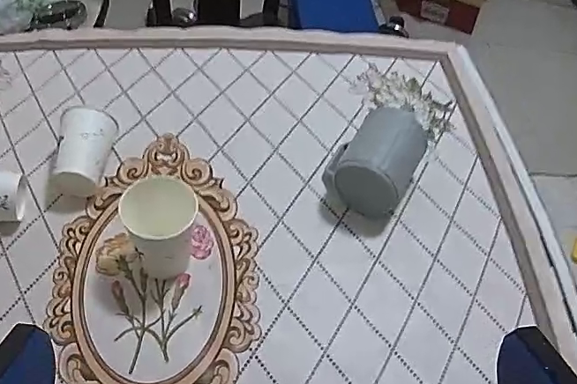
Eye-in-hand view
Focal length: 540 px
Operator: Gust hitting the white paper cup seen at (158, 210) on its centre-facing side: would it move left or right in the photo?
Robot: left
Operator: If this photo were printed on clear film and viewed from the front, would the grey mug be on the right or left of the white paper cup?
Robot: right
